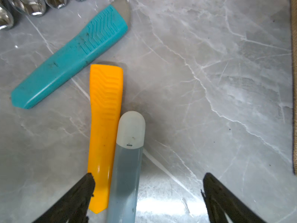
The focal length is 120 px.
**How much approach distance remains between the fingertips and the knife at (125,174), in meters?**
0.02

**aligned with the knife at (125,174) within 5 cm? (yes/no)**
yes

